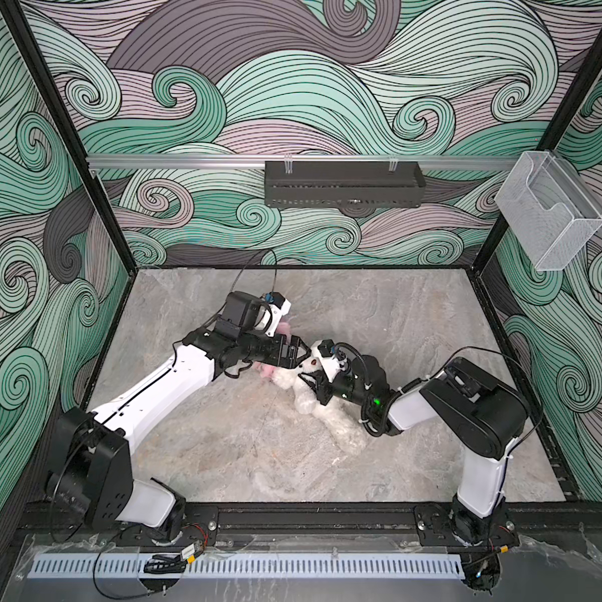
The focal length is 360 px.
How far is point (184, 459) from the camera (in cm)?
83.9
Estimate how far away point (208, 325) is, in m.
0.656
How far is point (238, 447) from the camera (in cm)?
85.6
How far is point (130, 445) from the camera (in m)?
0.446
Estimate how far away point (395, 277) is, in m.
1.209
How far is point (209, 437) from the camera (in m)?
0.873
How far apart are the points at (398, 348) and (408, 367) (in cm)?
6.6
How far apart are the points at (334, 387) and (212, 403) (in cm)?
32.3
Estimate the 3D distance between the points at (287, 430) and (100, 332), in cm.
63.1
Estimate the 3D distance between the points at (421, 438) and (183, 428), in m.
0.572
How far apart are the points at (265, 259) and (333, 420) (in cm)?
61.3
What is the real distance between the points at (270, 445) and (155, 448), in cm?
26.7
